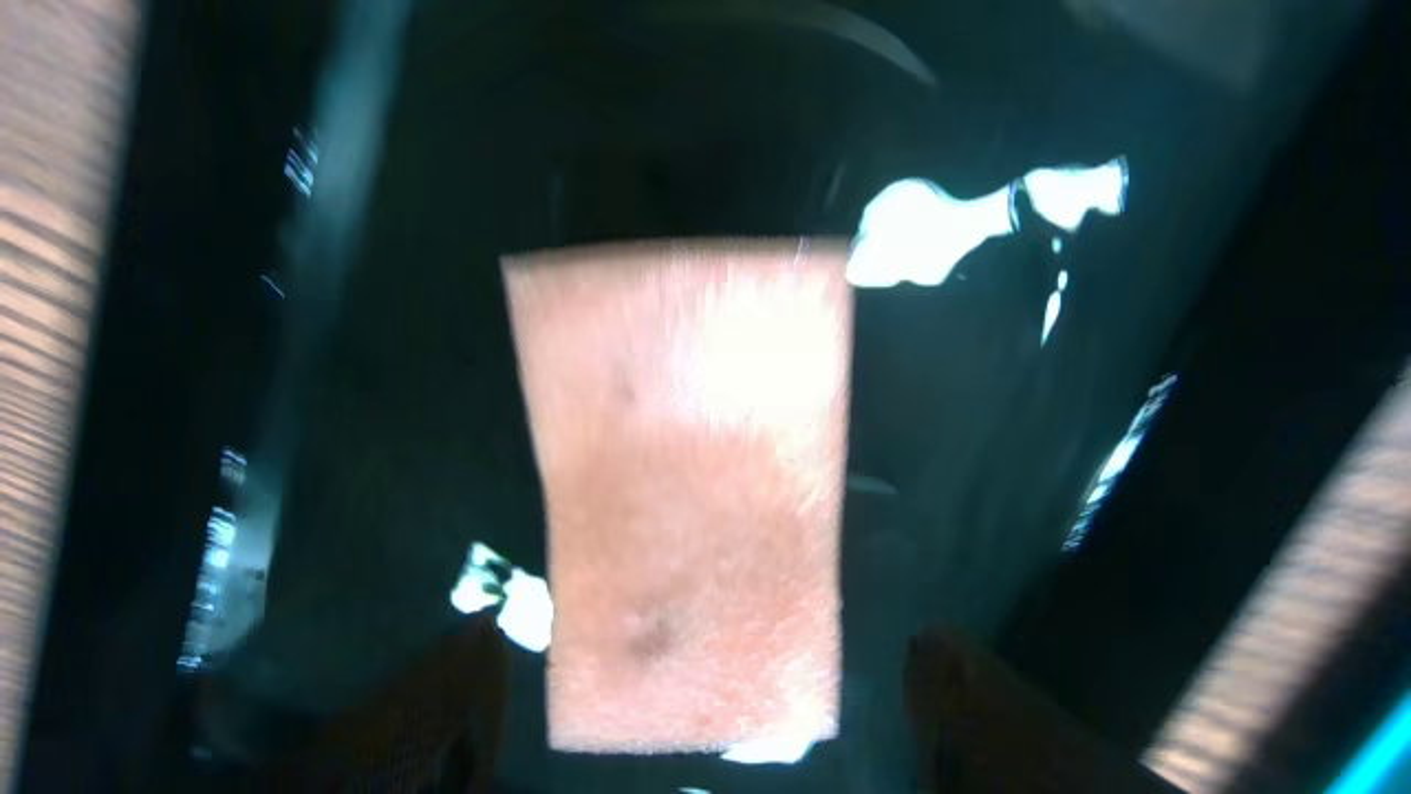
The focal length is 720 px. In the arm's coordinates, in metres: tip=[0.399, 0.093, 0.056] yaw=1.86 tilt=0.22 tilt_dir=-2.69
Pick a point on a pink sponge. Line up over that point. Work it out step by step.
Pink sponge: at (684, 486)
Going straight down, the gripper lands at: (709, 547)
Error right in the picture ~ -0.005 m
Error up in the picture ~ 0.012 m
Picture right, in the arm's axes = (cos(yaw), sin(yaw)) = (cos(1.86), sin(1.86)) = (-0.285, 0.958)
Picture up, in the arm's axes = (-sin(yaw), cos(yaw)) = (-0.958, -0.285)
Move = error right * picture right + error up * picture up = -0.005 * (-0.285, 0.958) + 0.012 * (-0.958, -0.285) = (-0.010, -0.008) m
Target = tip + move = (0.399, 0.093) + (-0.010, -0.008) = (0.389, 0.085) m
Length of the move = sqrt((-0.010)**2 + (-0.008)**2) = 0.013 m
Lined up already (within 0.02 m)? 0.013 < 0.02, so yes
